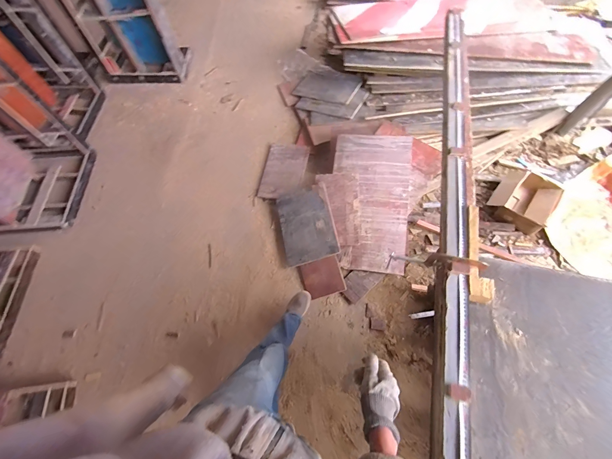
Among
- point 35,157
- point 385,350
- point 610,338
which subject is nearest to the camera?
point 610,338

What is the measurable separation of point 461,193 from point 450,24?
3.109 feet

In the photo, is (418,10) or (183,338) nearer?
(183,338)

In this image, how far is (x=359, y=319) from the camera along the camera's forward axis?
147.4cm

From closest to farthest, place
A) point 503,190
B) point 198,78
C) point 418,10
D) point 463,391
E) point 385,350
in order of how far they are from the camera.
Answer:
point 463,391 < point 385,350 < point 503,190 < point 418,10 < point 198,78

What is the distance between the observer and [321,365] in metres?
1.398

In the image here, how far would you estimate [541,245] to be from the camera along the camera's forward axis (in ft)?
4.944

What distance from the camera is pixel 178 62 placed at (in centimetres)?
217.2

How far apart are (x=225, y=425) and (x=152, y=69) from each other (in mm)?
2597

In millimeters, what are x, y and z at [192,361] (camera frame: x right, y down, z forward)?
(-576, 670, 1423)

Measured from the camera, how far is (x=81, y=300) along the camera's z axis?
1.501 metres

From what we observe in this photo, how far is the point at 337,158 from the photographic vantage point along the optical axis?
1.758 m

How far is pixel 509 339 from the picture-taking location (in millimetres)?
738

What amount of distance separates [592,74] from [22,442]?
281.8 cm

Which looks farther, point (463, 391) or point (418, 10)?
point (418, 10)

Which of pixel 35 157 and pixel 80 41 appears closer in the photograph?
pixel 35 157

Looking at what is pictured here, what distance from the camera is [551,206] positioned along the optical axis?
1.478 metres

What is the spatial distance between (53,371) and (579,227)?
110.01 inches

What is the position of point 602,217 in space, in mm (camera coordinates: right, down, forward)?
(1649, -68, 1560)

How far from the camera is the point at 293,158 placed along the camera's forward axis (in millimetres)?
1907

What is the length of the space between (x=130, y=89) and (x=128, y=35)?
36.6cm

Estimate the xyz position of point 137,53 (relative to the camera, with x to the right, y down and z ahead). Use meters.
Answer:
(-1.317, -1.375, 2.195)

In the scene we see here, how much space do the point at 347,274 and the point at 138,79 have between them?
215.6cm
